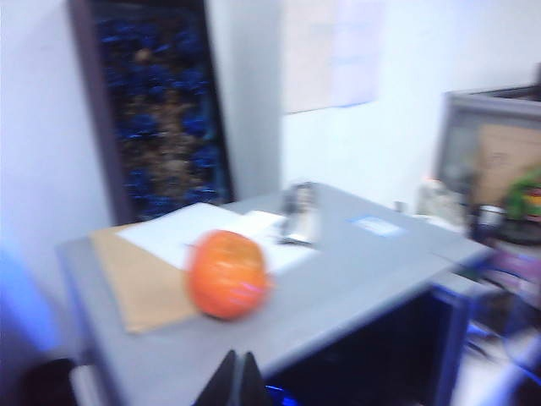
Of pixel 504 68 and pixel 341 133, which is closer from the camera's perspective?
pixel 341 133

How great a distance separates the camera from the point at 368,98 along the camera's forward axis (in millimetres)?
906

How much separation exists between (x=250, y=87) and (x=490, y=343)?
68.4cm

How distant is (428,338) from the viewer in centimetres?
44.6

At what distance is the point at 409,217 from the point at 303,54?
38.5 centimetres

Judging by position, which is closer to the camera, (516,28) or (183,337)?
(183,337)

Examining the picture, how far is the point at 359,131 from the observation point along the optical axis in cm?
92.1

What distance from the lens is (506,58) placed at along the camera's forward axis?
57.02 inches

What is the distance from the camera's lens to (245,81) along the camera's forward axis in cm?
82.9

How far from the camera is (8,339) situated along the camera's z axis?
0.743 metres

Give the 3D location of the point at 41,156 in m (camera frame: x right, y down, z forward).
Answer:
(-0.419, -0.083, 0.684)

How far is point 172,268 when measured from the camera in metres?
0.422

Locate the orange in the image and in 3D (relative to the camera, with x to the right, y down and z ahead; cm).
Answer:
(226,274), at (-4.2, 5.8, 31.4)

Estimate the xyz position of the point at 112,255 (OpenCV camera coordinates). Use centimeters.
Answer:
(-19.2, 6.0, 44.8)

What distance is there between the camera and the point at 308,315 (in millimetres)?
357

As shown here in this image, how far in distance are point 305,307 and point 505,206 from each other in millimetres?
872

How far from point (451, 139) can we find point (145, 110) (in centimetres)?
103.3

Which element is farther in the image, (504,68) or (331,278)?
(504,68)
